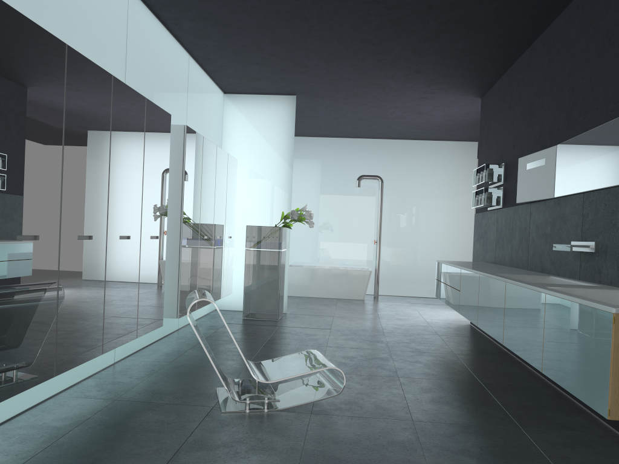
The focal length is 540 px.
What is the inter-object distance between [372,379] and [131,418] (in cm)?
233

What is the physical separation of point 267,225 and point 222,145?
1.60 m

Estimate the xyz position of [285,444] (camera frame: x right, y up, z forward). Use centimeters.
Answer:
(-16, -132, 351)

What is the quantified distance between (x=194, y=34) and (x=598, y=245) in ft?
16.7

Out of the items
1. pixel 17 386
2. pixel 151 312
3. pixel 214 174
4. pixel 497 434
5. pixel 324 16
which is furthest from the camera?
pixel 214 174

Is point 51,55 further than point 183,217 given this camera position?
No

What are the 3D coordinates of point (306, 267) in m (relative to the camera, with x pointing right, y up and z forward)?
(-0.06, -0.53, 12.00)

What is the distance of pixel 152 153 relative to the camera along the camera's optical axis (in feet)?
16.7

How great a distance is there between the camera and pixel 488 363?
20.1 feet

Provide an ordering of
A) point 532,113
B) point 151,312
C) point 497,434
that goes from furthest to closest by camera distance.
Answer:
point 532,113 > point 151,312 > point 497,434

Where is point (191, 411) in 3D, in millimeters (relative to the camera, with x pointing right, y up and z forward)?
(-896, -1277, 4083)

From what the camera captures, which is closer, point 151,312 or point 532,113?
point 151,312

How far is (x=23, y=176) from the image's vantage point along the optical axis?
10.3 ft

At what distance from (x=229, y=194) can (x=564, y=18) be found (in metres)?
5.05

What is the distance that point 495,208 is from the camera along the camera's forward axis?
770 centimetres

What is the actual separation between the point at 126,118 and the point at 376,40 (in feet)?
11.2

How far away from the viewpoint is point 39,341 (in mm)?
3378

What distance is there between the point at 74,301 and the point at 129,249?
967mm

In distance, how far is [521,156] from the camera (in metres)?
6.66

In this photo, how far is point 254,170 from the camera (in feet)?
30.5

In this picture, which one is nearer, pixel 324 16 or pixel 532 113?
pixel 324 16

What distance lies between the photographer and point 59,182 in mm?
3523

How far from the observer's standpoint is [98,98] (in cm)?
401
